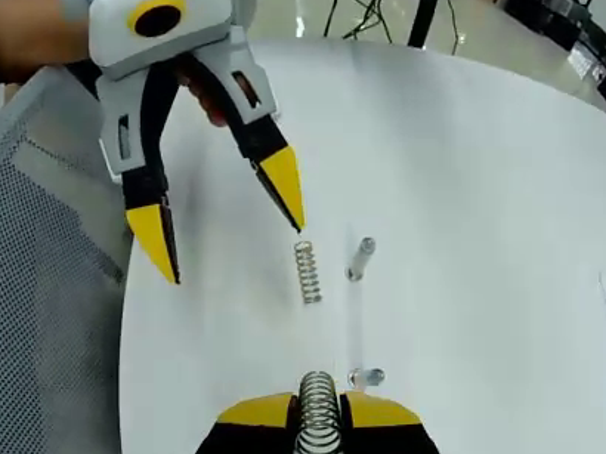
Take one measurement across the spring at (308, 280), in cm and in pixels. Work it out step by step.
Real size ≈ 5.5 cm
Opposite edges: (302, 241), (312, 302)
Apparent size = √((312 - 302)² + (302 - 241)²) = 62 px
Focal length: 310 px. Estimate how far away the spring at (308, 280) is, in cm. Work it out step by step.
Distance from the camera = focal length · real size / apparent size = 310 · 5.5 / 62 = 27.5 cm
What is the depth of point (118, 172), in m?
0.145
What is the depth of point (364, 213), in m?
0.298
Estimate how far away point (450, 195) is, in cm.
31.4
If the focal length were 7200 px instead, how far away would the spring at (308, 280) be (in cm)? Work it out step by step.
Distance from the camera = focal length · real size / apparent size = 7200 · 5.5 / 62 = 638.7 cm
